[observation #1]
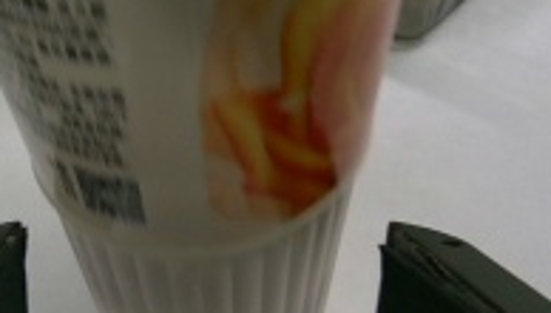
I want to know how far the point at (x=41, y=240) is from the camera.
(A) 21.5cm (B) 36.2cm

(A) 21.5cm

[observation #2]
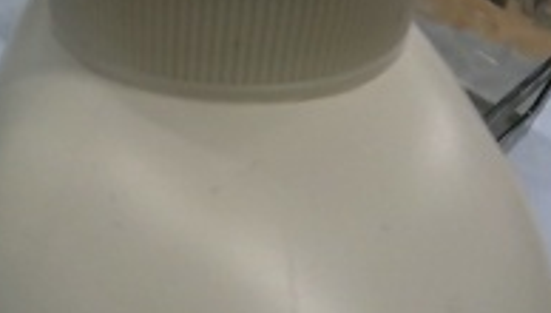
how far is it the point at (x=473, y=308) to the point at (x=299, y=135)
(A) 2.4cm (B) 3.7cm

(A) 2.4cm

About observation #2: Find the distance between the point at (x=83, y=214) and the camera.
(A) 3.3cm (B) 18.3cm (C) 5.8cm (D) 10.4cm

(C) 5.8cm

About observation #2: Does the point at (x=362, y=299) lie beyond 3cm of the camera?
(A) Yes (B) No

(A) Yes

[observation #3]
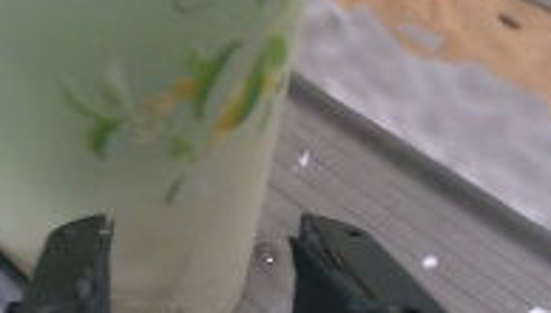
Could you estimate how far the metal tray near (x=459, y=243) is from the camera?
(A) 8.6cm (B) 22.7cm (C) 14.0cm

(B) 22.7cm

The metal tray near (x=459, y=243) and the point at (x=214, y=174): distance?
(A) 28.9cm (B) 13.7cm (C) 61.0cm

(B) 13.7cm

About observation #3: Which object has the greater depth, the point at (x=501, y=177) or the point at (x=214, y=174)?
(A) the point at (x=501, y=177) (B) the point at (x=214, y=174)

(A) the point at (x=501, y=177)

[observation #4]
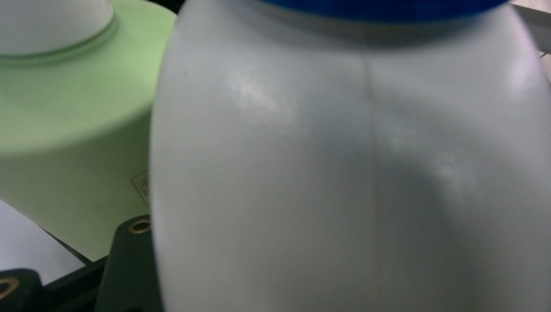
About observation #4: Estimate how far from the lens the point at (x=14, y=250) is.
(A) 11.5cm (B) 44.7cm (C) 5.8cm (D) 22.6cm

(D) 22.6cm

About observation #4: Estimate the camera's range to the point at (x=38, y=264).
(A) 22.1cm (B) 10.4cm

(A) 22.1cm

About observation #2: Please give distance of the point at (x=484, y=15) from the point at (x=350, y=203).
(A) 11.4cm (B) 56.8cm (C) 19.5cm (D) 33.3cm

(D) 33.3cm

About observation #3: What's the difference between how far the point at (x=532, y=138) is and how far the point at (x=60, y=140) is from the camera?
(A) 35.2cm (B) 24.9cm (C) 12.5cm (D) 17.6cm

(C) 12.5cm

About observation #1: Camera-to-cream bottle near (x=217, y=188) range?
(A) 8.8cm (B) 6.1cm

(A) 8.8cm

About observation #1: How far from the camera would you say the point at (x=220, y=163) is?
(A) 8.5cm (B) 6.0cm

(A) 8.5cm

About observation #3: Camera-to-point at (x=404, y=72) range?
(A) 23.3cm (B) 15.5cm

(A) 23.3cm

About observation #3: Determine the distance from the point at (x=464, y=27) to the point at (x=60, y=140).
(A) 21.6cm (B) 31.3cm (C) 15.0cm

(C) 15.0cm

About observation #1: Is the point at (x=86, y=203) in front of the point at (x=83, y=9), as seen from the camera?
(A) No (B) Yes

(A) No

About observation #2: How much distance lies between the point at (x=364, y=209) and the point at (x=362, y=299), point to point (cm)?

0.9cm

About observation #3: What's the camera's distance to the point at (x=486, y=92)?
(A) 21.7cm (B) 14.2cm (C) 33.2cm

(A) 21.7cm

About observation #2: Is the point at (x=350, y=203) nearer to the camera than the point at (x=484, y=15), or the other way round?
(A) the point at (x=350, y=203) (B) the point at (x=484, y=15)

(A) the point at (x=350, y=203)

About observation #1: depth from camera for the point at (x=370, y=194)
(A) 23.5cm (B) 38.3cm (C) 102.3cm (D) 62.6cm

(A) 23.5cm

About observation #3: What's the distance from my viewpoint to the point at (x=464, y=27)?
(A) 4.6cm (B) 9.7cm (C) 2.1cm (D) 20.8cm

(D) 20.8cm

